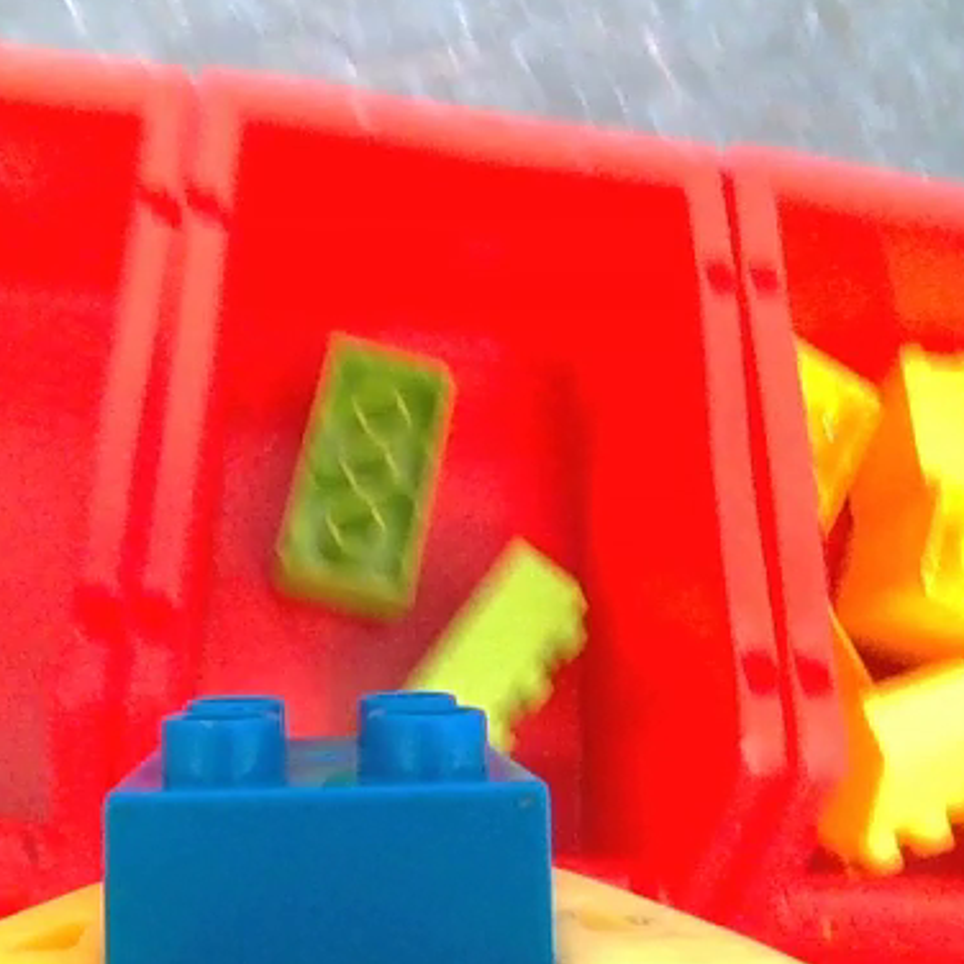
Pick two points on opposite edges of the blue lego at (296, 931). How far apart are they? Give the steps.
Real size ≈ 3.1 cm
Edge pixels: (106, 931), (552, 931)
Size in the image = 552 - 106 = 446 px
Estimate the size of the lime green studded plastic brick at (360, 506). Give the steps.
Real size ≈ 6.7 cm
Edge pixels: (336, 606), (399, 353)
Size in the image = sqrt((399 - 336)^2 + (606 - 353)^2) = 261 px
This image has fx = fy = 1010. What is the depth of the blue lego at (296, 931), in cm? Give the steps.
Distance from the camera = focal length * real size / size in the image = 1010 * 3.1 / 446 = 7.0 cm
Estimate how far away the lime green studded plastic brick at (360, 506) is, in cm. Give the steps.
Distance from the camera = focal length * real size / size in the image = 1010 * 6.7 / 261 = 25.9 cm
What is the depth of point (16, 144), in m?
0.227
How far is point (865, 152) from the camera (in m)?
0.345
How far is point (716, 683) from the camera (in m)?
0.193
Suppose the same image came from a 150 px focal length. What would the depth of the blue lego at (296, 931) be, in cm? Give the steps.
Distance from the camera = focal length * real size / size in the image = 150 * 3.1 / 446 = 1.0 cm
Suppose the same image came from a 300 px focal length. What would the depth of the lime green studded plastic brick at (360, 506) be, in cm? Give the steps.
Distance from the camera = focal length * real size / size in the image = 300 * 6.7 / 261 = 7.7 cm
